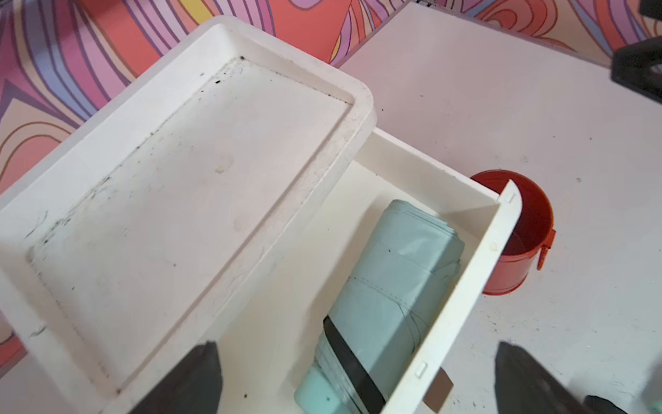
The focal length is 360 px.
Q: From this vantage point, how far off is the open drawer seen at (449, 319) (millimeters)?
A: About 220 mm.
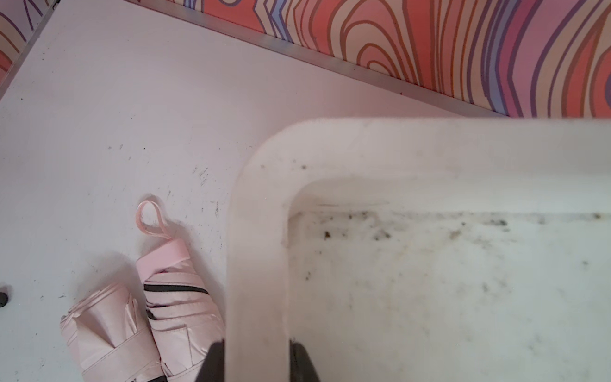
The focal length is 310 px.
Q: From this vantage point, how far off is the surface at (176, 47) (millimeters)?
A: About 384 mm.
